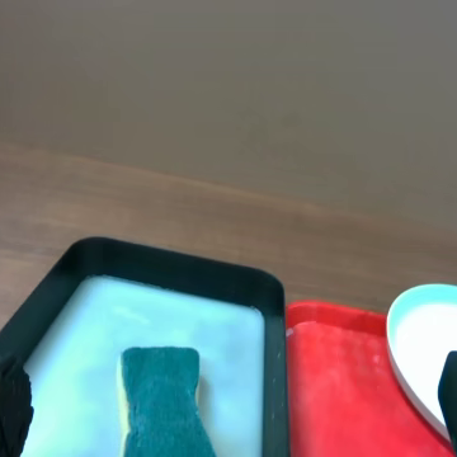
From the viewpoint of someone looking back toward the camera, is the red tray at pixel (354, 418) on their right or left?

left

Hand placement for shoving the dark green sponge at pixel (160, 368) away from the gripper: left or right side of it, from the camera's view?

right

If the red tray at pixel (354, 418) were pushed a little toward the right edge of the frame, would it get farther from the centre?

yes

